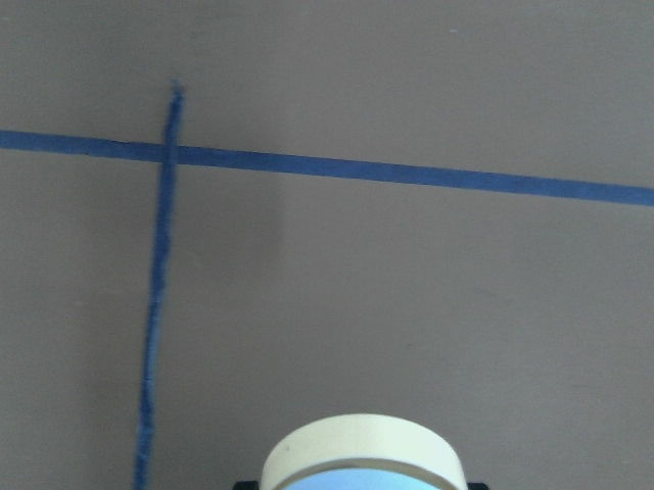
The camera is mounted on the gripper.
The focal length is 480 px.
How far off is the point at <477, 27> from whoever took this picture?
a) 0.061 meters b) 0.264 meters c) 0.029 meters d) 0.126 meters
b
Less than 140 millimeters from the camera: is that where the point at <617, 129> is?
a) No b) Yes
a
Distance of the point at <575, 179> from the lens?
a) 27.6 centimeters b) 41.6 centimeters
a
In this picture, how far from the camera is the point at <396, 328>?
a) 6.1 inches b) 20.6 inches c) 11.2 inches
c
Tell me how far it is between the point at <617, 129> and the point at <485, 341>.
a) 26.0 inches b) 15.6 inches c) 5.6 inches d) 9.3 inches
c
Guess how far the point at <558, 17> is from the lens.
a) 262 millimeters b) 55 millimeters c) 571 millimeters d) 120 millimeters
a
